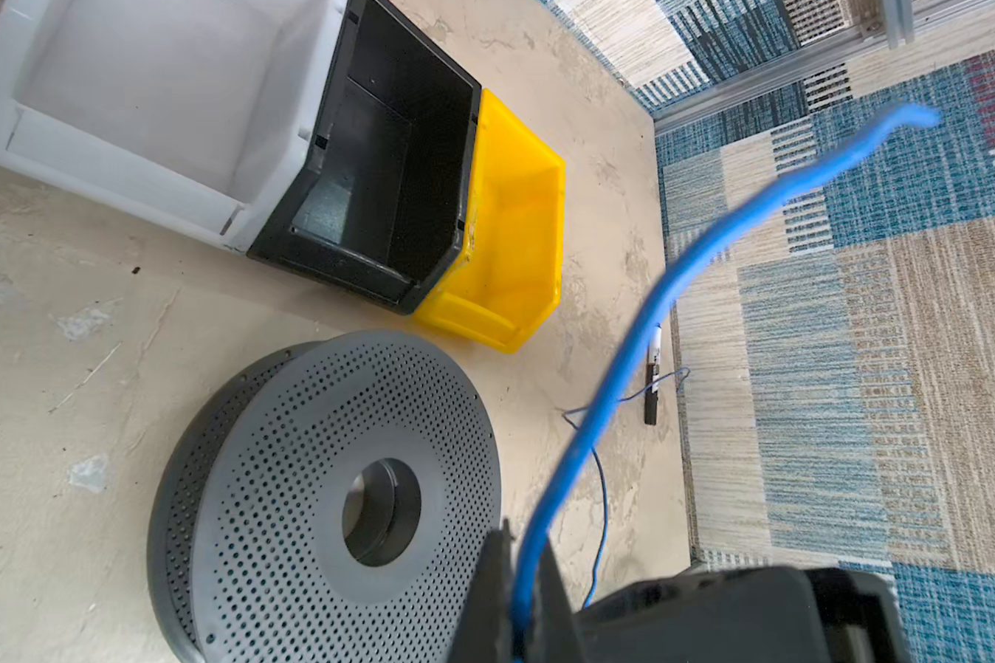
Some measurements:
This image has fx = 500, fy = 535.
Input: longest dimension the black bin at [365, 227]
Answer in cm.
Output: It measures roughly 18.3 centimeters.
Input: What is the depth value of the black bin at [365, 227], in cm?
Output: Estimated at 39.0 centimeters.
Input: Tell which is farther away: the dark grey perforated spool at [325, 636] or the yellow bin at [522, 177].
Output: The yellow bin, by depth.
